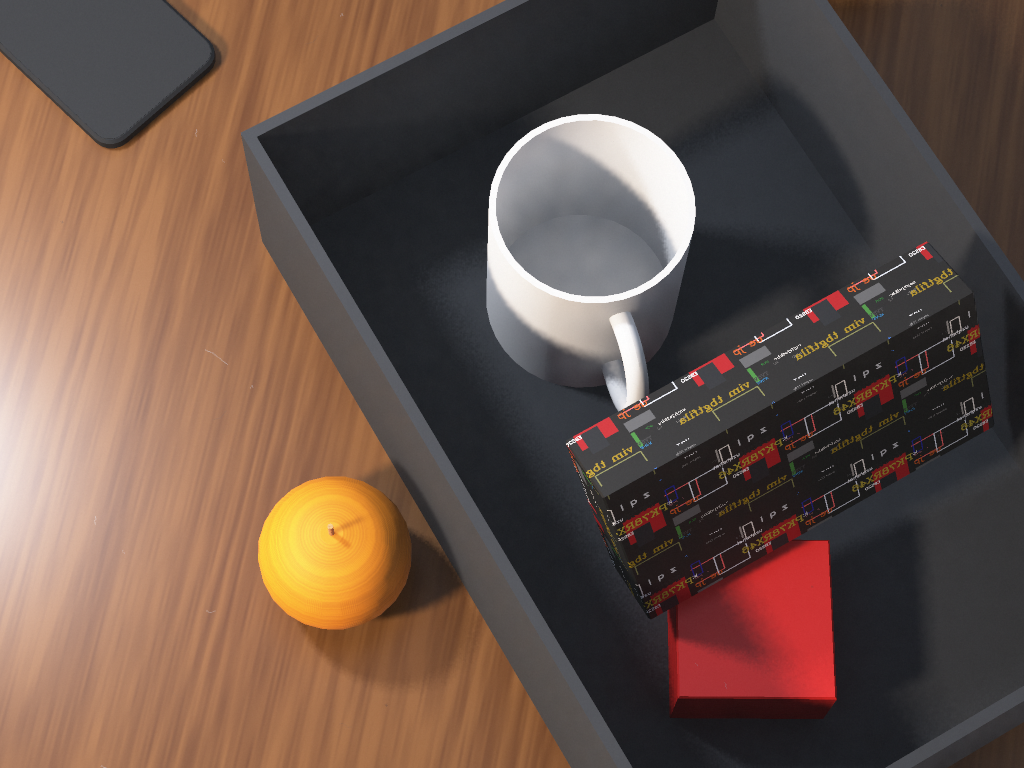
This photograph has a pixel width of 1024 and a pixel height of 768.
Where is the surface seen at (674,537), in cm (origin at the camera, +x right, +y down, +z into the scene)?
(6.9, 6.5, 99.2)

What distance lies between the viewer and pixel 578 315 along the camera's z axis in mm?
1030

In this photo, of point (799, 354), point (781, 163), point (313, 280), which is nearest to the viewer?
point (799, 354)

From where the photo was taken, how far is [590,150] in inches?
42.29

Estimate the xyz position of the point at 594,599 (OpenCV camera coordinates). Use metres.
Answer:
(0.038, 0.099, 1.081)

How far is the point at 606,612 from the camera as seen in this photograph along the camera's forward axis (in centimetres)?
107.9

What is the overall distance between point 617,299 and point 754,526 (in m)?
0.11

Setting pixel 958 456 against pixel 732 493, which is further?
pixel 958 456

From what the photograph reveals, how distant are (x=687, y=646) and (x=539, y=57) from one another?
0.950ft

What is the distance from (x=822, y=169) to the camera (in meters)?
1.15

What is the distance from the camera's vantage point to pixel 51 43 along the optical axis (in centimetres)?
116.6

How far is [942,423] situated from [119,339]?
15.35 inches

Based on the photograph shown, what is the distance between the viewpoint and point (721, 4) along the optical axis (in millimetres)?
1166

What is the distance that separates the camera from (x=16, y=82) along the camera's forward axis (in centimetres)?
116.8

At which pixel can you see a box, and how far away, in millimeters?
(787, 429), 978 millimeters

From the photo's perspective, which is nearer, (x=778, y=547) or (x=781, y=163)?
(x=778, y=547)

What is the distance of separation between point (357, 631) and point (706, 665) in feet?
0.54

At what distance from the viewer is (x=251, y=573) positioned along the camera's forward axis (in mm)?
1085
